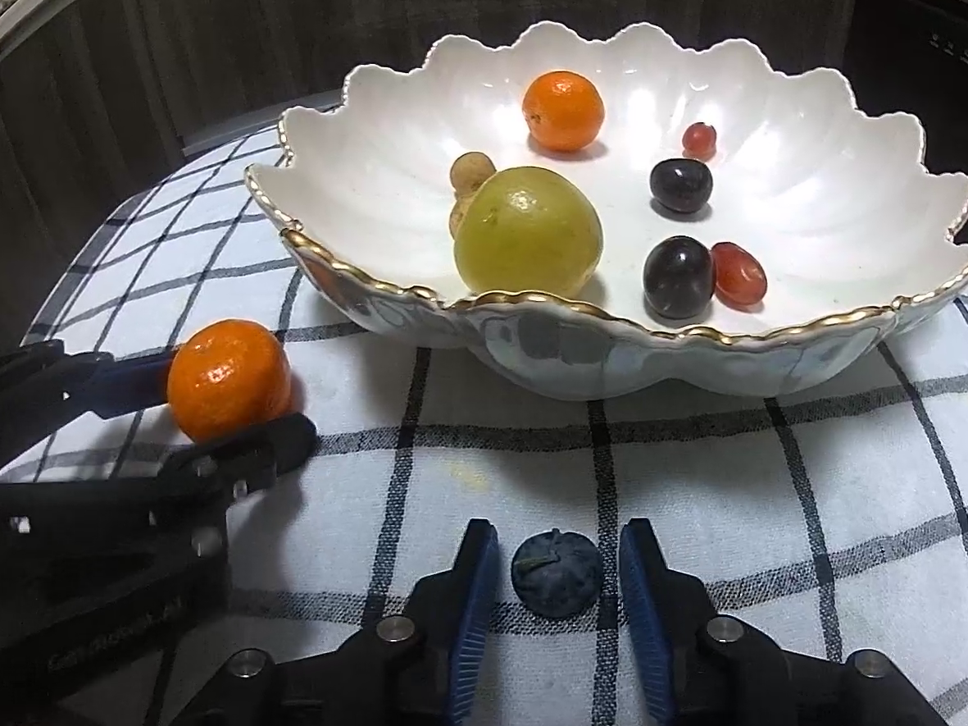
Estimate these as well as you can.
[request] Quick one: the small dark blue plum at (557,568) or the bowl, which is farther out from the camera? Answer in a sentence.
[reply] Of the bowl and the small dark blue plum at (557,568), the more distant from the viewpoint is the bowl.
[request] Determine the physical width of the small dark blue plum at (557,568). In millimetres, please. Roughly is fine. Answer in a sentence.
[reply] The span of the small dark blue plum at (557,568) from edge to edge is 22 mm.
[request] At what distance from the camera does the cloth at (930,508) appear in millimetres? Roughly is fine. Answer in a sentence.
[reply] Measured from the camera, the cloth at (930,508) is 127 mm away.
